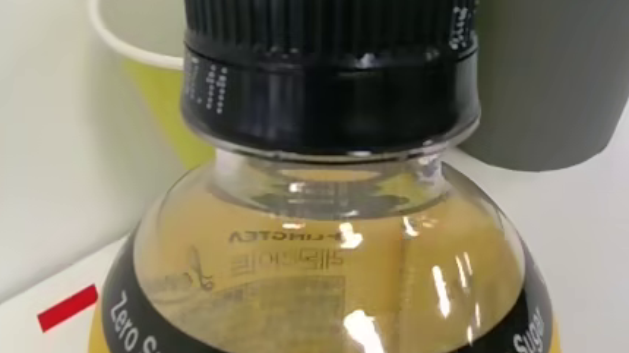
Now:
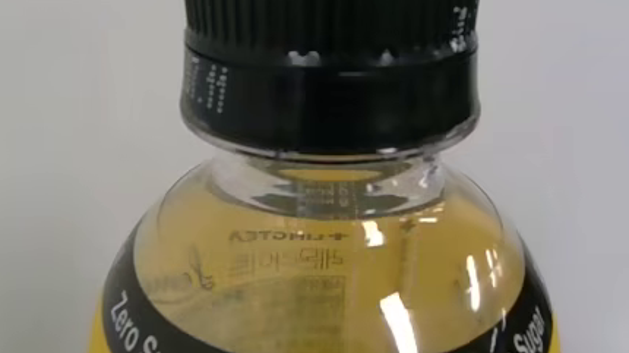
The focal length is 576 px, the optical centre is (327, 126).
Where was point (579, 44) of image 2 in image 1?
out of view
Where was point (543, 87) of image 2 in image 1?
out of view
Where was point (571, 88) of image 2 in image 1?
out of view
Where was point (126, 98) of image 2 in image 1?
out of view
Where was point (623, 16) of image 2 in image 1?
out of view
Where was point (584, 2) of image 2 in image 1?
out of view
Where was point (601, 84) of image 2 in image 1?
out of view
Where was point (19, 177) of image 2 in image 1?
out of view
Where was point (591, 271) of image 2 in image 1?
out of view
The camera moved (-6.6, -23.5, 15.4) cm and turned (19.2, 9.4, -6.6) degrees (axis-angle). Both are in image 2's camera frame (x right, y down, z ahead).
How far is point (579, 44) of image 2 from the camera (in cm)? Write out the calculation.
Same point in image 1: out of view, so can't triangulate
Depth by eye ≈ 33.9 cm
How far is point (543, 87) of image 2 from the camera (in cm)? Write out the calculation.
Same point in image 1: out of view, so can't triangulate
Depth by eye ≈ 33.1 cm
